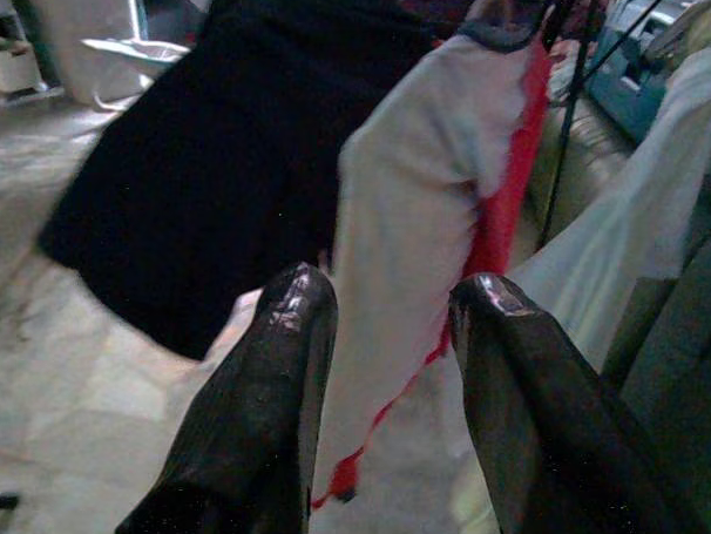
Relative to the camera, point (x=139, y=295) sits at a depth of 388 mm.
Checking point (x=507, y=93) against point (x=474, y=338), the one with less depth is point (x=474, y=338).
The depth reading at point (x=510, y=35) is 383 mm.
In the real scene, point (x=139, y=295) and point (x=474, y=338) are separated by 362 mm, point to point.
